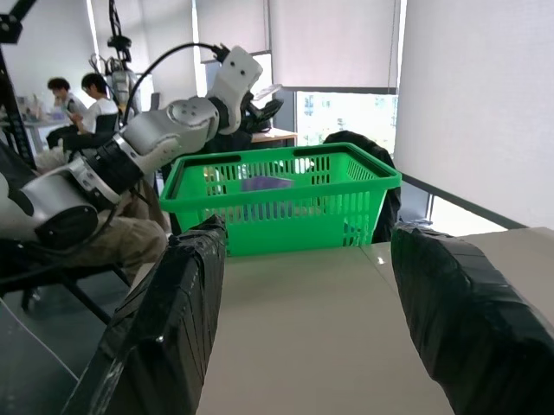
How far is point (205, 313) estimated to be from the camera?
0.074 metres

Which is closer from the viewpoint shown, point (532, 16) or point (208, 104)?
point (208, 104)

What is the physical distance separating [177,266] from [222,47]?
1.326 feet

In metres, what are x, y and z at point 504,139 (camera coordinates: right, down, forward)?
(0.532, -0.159, 0.780)

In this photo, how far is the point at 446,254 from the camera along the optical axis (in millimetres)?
73

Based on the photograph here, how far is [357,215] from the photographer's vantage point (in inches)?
21.94

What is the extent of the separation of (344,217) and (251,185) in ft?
0.761

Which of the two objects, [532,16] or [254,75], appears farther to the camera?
[532,16]

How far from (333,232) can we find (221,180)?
1.046 ft

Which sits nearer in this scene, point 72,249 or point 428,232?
point 428,232

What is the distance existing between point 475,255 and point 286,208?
18.16 inches

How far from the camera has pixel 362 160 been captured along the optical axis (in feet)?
2.171

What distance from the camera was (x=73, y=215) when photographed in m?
0.345

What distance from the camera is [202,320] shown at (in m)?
0.073

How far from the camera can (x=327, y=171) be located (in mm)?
781

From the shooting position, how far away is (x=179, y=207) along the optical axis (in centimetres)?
40.1

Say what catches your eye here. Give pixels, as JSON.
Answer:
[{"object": "purple tissue pack", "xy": [264, 183]}]

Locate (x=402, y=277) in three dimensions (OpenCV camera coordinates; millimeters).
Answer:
(36, 19, 94)
